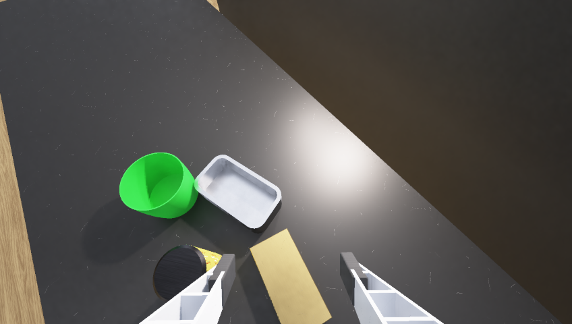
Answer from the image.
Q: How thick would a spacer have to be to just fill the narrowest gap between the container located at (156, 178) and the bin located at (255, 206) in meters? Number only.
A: 0.005
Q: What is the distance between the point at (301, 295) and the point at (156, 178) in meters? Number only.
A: 0.352
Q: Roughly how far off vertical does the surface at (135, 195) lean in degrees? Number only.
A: 4
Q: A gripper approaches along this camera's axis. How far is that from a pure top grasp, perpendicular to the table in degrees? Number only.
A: 28
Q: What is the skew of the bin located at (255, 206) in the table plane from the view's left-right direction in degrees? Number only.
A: 33
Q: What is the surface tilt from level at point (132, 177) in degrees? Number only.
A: 89
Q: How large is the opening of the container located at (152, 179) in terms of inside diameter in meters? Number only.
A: 0.104
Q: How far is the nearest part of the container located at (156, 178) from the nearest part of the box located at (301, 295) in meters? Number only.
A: 0.144
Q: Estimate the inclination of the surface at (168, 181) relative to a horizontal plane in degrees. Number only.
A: 0
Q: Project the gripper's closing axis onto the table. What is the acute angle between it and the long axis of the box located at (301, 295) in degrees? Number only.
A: 63
